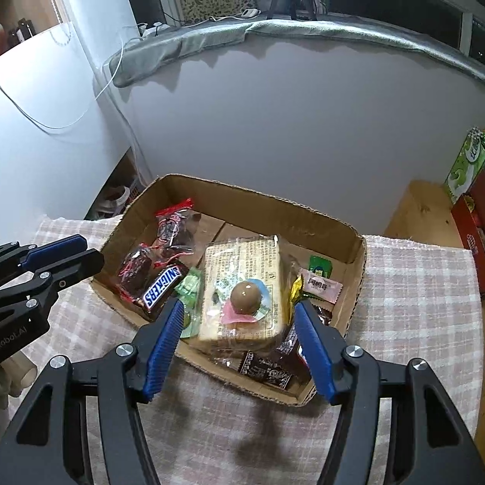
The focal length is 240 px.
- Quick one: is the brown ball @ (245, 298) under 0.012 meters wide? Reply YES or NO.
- NO
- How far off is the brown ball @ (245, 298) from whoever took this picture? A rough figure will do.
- 19 centimeters
